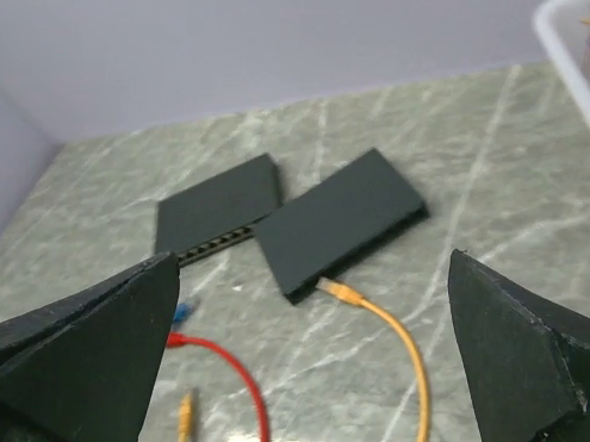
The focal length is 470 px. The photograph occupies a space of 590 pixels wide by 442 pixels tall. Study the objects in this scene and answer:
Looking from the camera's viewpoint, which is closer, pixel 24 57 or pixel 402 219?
pixel 402 219

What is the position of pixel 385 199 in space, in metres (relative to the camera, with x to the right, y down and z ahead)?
(0.087, -0.021, 0.443)

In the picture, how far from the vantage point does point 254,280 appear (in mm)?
491

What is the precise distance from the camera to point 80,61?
0.71m

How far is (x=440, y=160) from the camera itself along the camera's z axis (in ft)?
1.56

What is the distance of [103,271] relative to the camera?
609mm

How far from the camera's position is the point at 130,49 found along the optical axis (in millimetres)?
664

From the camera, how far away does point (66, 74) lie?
29.28 inches

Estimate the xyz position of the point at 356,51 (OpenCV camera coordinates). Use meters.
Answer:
(0.076, -0.207, 0.563)

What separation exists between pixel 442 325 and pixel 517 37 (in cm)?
33.2

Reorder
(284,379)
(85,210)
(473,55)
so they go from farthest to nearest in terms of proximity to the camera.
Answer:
(85,210)
(473,55)
(284,379)

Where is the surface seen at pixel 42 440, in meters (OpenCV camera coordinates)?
(-0.043, 0.038, 0.084)

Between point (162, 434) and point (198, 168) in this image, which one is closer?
point (162, 434)

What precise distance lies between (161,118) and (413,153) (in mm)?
446

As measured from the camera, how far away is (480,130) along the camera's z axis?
0.48 metres

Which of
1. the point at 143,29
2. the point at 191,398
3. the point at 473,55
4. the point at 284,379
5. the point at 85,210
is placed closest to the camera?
the point at 284,379

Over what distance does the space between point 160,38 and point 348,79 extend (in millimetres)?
259

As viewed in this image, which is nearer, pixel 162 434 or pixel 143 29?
pixel 162 434

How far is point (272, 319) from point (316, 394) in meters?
0.09

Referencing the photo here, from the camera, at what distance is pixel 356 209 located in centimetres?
45.2

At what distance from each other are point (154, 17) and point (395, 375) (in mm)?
521

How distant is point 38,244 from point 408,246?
559mm

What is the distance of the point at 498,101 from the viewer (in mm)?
489
